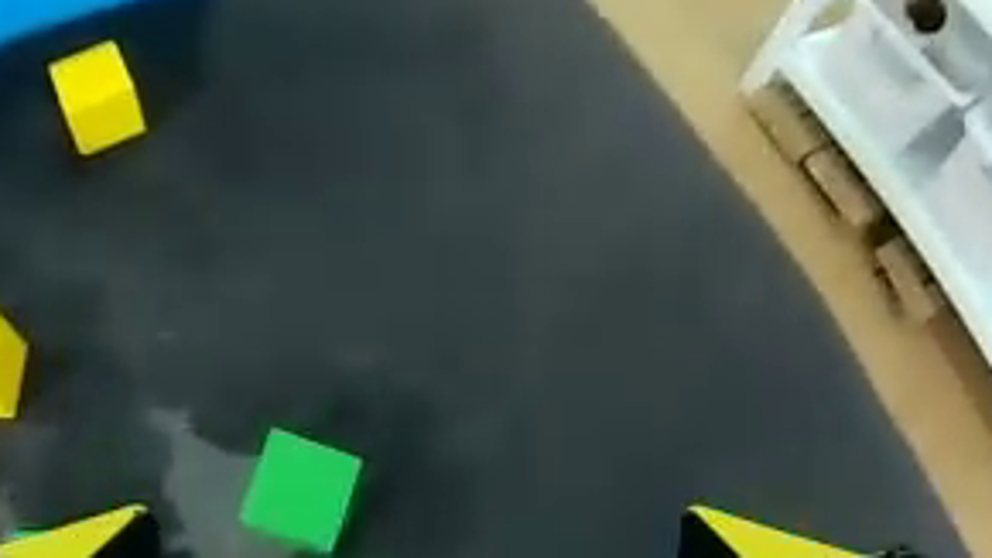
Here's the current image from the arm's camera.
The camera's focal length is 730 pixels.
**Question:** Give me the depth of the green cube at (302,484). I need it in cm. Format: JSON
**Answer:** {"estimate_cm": 20.3}

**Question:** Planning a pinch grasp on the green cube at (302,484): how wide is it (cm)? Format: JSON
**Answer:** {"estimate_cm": 3.1}

